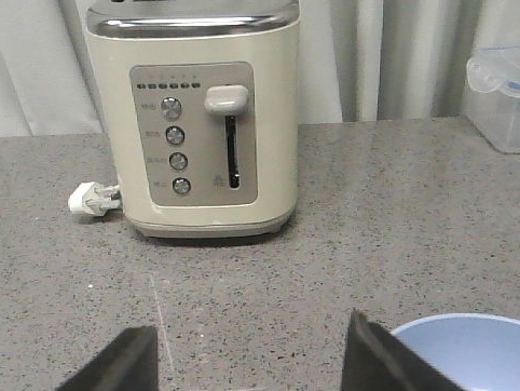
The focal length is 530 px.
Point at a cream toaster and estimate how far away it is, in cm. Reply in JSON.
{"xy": [196, 75], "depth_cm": 35.1}
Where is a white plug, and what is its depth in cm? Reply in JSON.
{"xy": [91, 199], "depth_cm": 46.9}
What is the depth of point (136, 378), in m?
0.098
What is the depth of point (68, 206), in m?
0.508
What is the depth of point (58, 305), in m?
0.392
